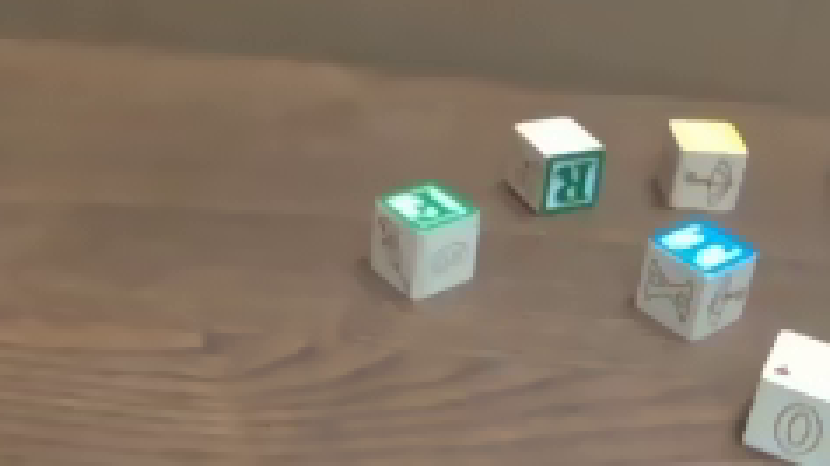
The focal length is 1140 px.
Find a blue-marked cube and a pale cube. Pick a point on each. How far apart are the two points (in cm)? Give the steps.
Blue-marked cube: pixel (695, 289), depth ~ 41.1 cm
Pale cube: pixel (429, 218), depth ~ 42.4 cm
Gap in the image plane ~ 9.9 cm
Depth gap = 42.4 - 41.1 = 1.3 cm
Total distance = sqrt(gap in the image plane**2 + depth gap**2) = sqrt(9.9**2 + 1.3**2) = 10.0 cm
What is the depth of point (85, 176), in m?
0.498
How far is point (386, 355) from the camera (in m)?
0.402
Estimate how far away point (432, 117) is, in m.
0.573
